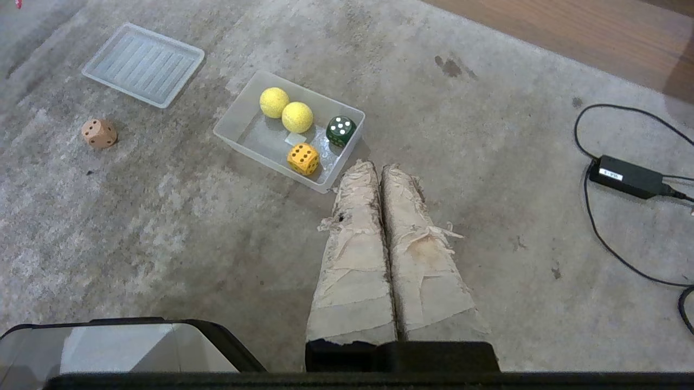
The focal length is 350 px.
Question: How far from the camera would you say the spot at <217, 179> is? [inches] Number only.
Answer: 29.9

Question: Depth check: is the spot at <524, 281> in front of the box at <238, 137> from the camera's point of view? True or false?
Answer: True.

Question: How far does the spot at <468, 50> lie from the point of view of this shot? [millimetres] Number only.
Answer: 833

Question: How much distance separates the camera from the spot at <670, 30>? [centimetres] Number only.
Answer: 82.4

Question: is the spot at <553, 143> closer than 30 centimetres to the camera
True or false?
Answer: False.

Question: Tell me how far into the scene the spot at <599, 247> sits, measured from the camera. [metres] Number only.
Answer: 0.661

